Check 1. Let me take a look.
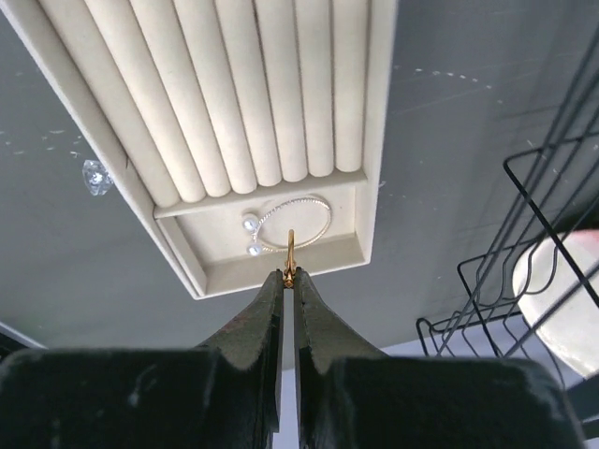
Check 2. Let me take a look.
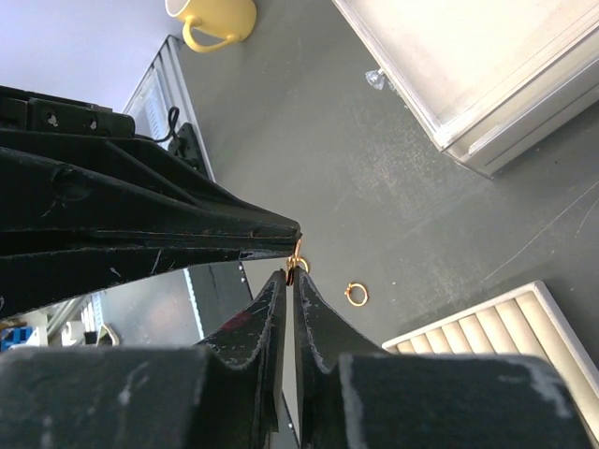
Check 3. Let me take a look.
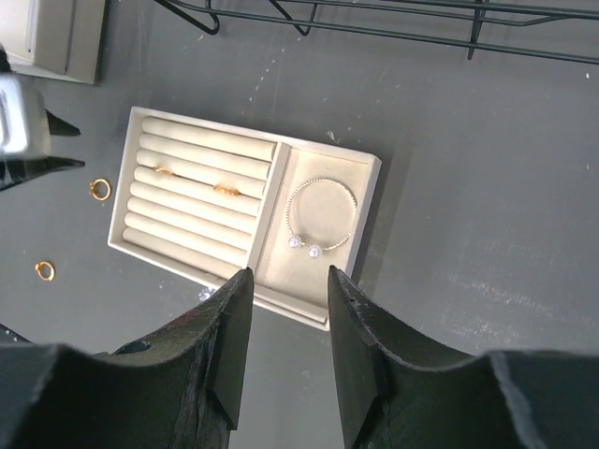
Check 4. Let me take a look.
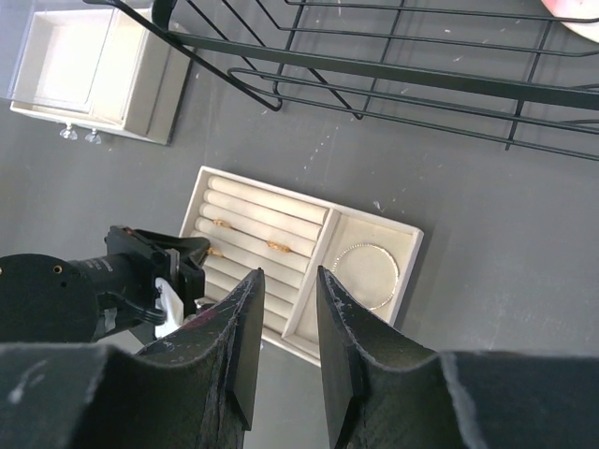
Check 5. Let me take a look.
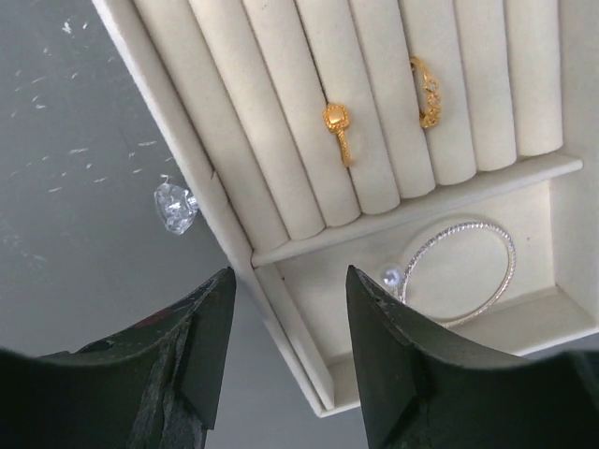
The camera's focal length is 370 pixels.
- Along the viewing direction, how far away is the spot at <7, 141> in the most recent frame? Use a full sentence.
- The spot at <7, 141> in the most recent frame has a depth from the camera of 13.3cm.
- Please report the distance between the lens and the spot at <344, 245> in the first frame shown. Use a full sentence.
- The spot at <344, 245> in the first frame shown lies at roughly 27.9cm from the camera.
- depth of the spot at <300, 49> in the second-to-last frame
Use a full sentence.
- Measured from the camera, the spot at <300, 49> in the second-to-last frame is 37.9cm away.
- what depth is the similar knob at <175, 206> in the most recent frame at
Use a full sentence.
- Measured from the camera, the similar knob at <175, 206> in the most recent frame is 13.9cm away.
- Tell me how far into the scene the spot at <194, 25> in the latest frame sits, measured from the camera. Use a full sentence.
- The spot at <194, 25> in the latest frame has a depth from the camera of 10.8cm.
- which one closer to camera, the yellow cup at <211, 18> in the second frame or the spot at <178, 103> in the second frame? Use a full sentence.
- The yellow cup at <211, 18> in the second frame and the spot at <178, 103> in the second frame differ in depth, and the closer of them is the yellow cup at <211, 18> in the second frame.
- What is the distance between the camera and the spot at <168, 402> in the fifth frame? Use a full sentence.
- The z-distance from the camera to the spot at <168, 402> in the fifth frame is 7.2cm.
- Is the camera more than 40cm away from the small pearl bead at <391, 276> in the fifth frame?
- No
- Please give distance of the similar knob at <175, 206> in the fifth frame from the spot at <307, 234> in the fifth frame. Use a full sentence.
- Measured in 3D, the distance from the similar knob at <175, 206> in the fifth frame to the spot at <307, 234> in the fifth frame is 5.1cm.
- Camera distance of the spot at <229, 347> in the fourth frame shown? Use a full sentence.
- The range from the camera to the spot at <229, 347> in the fourth frame shown is 7.6cm.
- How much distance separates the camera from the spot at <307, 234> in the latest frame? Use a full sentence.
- The camera sees the spot at <307, 234> in the latest frame at a depth of 14.1cm.
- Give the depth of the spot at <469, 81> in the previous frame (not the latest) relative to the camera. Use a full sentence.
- The distance from the camera to the spot at <469, 81> in the previous frame (not the latest) is 16.5cm.
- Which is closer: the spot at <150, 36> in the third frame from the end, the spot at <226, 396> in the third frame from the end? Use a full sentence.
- Between the spot at <150, 36> in the third frame from the end and the spot at <226, 396> in the third frame from the end, the lens is nearest to the spot at <226, 396> in the third frame from the end.
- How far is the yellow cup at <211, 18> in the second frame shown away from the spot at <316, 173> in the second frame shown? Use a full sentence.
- The real-world distance between the yellow cup at <211, 18> in the second frame shown and the spot at <316, 173> in the second frame shown is approximately 25.4cm.
